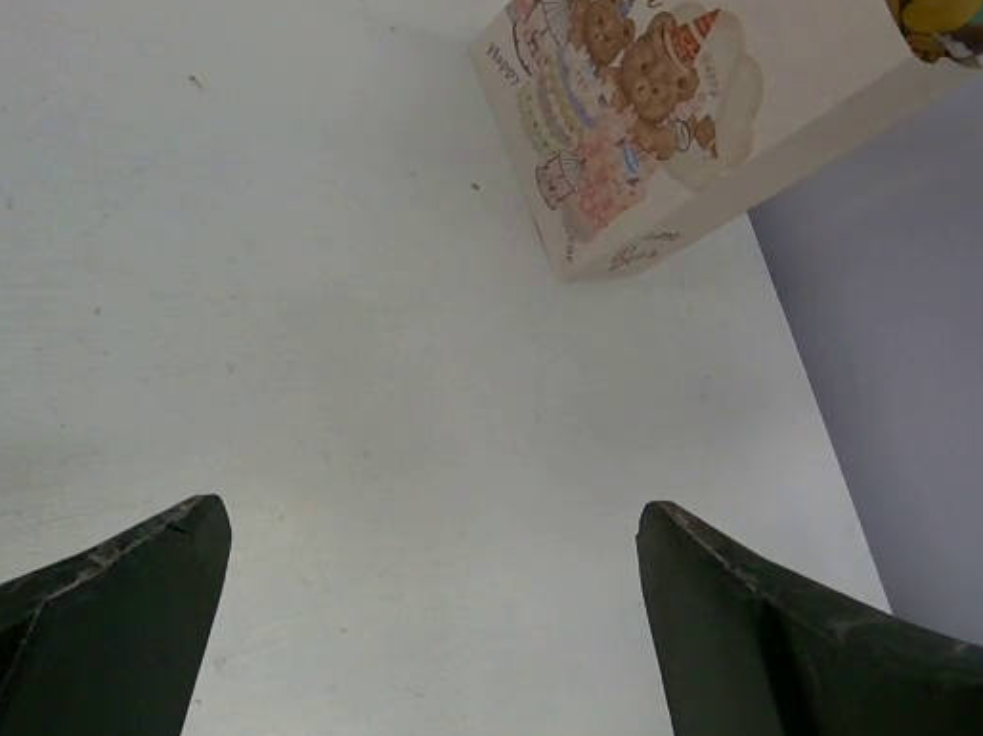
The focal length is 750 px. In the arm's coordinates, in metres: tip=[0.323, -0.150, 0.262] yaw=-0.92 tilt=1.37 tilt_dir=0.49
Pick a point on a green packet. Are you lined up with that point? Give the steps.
Green packet: pixel (957, 12)
Spot straight below the gripper: (118, 655)
Error right in the image ~ 0.277 m
Error up in the image ~ 0.306 m
Image right, in the arm's axes = (cos(yaw), sin(yaw)) = (cos(-0.92), sin(-0.92)) = (0.606, -0.796)
Image up, in the arm's axes = (-sin(yaw), cos(yaw)) = (0.796, 0.606)
Move = error right * image right + error up * image up = 0.277 * (0.606, -0.796) + 0.306 * (0.796, 0.606) = (0.411, -0.035) m
Goal = tip + move = (0.323, -0.150) + (0.411, -0.035) = (0.734, -0.185) m
Distance to move = sqrt(0.411**2 + (-0.035)**2) = 0.412 m
Lined up (within 0.02 m)? 0.412 >= 0.02, so no
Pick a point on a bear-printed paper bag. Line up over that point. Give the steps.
Bear-printed paper bag: pixel (664, 98)
Spot straight below the gripper: (118, 655)
Error right in the image ~ 0.231 m
Error up in the image ~ 0.347 m
Image right, in the arm's axes = (cos(yaw), sin(yaw)) = (cos(-0.92), sin(-0.92)) = (0.606, -0.796)
Image up, in the arm's axes = (-sin(yaw), cos(yaw)) = (0.796, 0.606)
Move = error right * image right + error up * image up = 0.231 * (0.606, -0.796) + 0.347 * (0.796, 0.606) = (0.416, 0.026) m
Goal = tip + move = (0.323, -0.150) + (0.416, 0.026) = (0.739, -0.124) m
Distance to move = sqrt(0.416**2 + 0.026**2) = 0.417 m
Lined up to begin with (within 0.02 m)? 0.417 >= 0.02, so no
